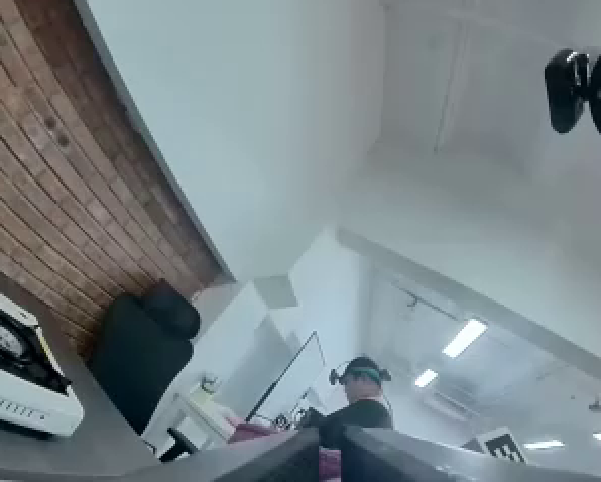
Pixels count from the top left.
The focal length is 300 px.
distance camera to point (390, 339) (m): 4.9
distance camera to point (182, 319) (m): 1.4
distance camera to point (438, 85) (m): 1.9
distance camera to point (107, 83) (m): 0.9
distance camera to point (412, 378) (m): 5.2
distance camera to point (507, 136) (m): 1.9
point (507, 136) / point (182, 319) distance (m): 2.4
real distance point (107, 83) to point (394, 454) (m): 1.2
